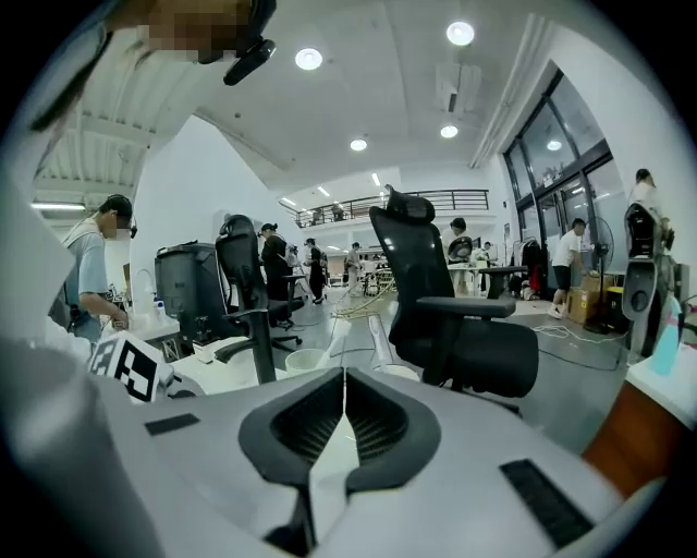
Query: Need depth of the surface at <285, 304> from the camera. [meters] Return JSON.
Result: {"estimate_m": 1.226}
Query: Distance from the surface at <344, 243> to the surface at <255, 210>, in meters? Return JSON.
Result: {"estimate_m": 3.509}
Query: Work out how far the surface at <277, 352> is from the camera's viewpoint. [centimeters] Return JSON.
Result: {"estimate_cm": 139.7}
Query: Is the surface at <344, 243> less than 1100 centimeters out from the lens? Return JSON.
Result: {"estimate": true}
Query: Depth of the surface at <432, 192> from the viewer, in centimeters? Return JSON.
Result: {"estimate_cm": 467.3}
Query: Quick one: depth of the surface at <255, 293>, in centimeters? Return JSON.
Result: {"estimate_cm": 108.0}
